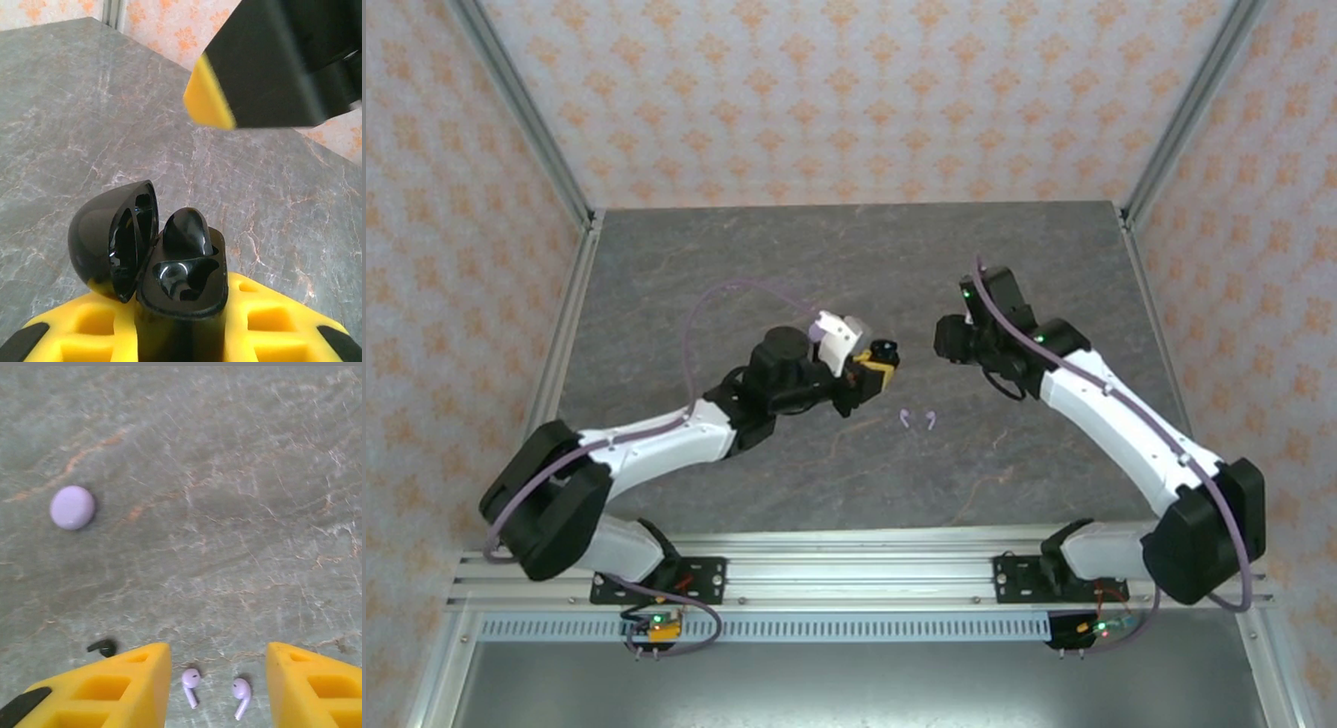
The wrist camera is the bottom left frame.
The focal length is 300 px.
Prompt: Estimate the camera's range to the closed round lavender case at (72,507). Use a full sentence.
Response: The closed round lavender case at (72,507) is at a depth of 12.4 inches.

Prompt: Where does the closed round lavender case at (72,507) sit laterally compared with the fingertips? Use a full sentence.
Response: The arm's lateral step to align the jaws with the closed round lavender case at (72,507) is 6.1 inches left.

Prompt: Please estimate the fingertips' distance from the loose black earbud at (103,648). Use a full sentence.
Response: The straight-line distance between the gripper tips and the loose black earbud at (103,648) is 9.2 inches.

